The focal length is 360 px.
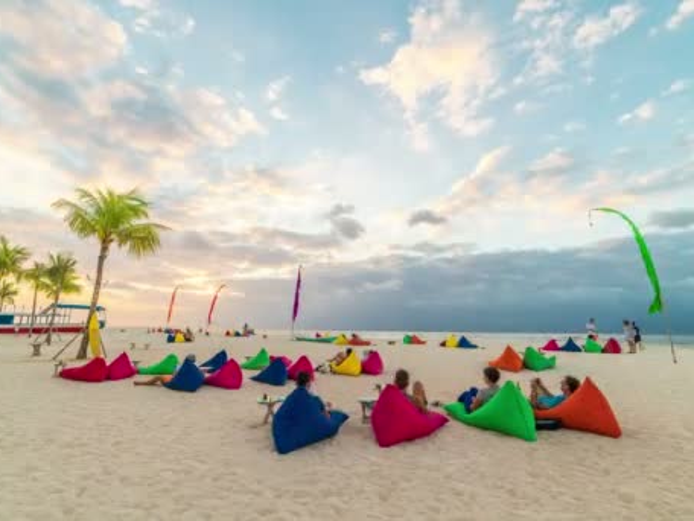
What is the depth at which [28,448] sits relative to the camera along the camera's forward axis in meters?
5.70

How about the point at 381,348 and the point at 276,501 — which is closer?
the point at 276,501

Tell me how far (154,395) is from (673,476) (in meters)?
11.3

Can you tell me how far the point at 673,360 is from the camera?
65.9 ft

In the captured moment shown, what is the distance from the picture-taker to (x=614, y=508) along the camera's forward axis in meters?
4.63

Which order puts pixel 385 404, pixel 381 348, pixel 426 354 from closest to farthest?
pixel 385 404
pixel 426 354
pixel 381 348

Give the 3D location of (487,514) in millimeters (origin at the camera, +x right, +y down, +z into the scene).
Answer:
(1645, 3012, 4388)

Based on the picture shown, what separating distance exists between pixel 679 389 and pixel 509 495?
446 inches

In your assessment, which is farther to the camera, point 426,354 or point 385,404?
point 426,354

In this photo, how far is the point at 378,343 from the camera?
36200mm

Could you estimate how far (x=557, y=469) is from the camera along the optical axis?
5.80 meters

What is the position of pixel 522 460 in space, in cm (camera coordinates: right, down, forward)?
(286, 331, 613)

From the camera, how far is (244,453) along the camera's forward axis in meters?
6.10

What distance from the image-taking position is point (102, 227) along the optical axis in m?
16.6

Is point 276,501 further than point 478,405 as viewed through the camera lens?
No

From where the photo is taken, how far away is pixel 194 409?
8907mm

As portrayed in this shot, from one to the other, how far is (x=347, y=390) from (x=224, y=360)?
221 inches

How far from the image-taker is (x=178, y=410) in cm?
869

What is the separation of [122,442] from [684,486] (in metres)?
8.70

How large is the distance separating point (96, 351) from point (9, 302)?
63.8 metres

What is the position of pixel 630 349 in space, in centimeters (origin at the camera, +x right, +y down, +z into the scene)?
(1889, 604, 2537)

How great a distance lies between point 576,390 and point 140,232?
18.1 metres

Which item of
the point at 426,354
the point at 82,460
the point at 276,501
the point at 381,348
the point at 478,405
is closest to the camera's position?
the point at 276,501
